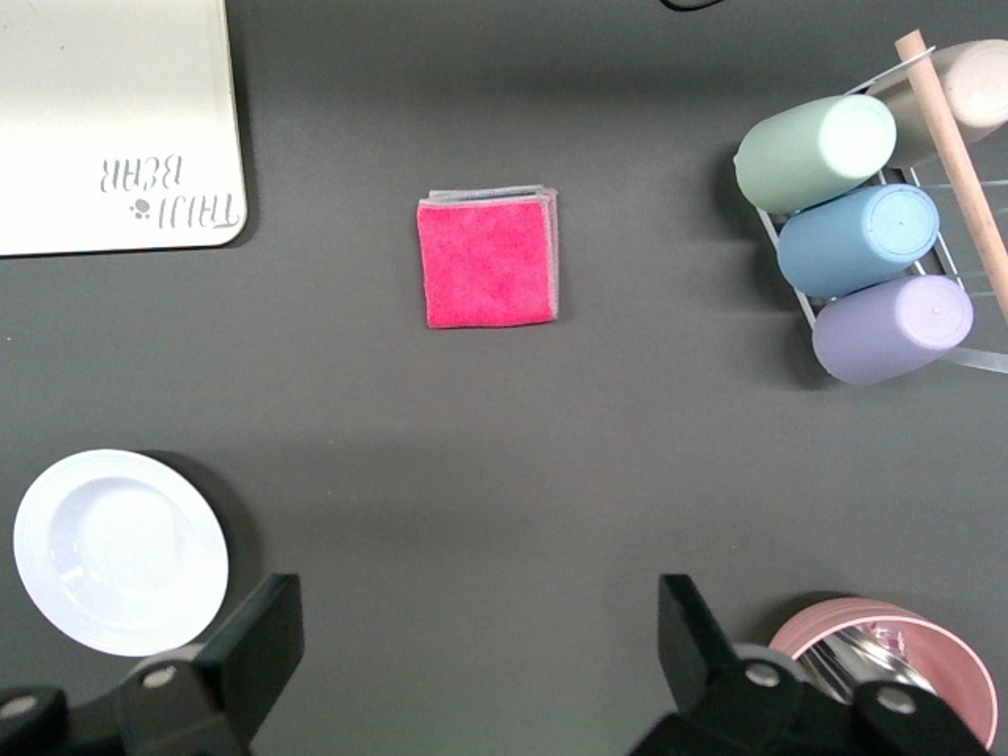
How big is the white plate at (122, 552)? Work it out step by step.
Real size ≈ 22.5 cm
Edges: (14, 552), (227, 552)
Apparent size = 227 − 14 = 213 px
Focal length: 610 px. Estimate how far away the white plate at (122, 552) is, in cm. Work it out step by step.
Depth = focal length × real size / apparent size = 610 × 22.5 / 213 = 64.4 cm
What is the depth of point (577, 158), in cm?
54.9
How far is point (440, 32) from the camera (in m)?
0.539
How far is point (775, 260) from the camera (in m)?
0.554
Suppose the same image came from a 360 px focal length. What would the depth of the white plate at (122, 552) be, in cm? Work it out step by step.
Depth = focal length × real size / apparent size = 360 × 22.5 / 213 = 38.0 cm
